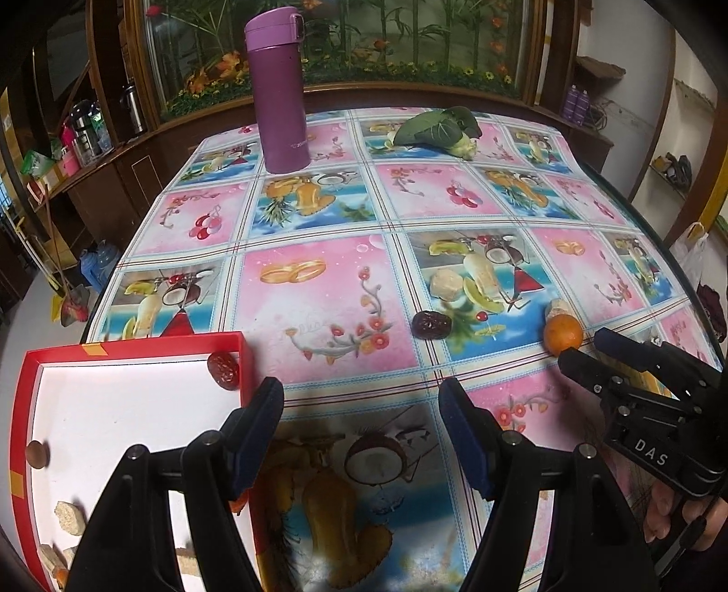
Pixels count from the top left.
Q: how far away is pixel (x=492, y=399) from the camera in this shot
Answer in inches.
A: 6.1 in.
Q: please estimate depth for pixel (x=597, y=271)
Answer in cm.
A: 22.5 cm or so.
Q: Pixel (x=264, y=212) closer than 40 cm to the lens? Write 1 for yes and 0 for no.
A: 1
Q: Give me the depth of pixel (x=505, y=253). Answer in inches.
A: I'd estimate 9.2 in.
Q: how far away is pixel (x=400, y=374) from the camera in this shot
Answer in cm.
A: Somewhere near 16.9 cm.
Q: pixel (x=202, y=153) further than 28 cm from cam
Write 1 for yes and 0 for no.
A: 1
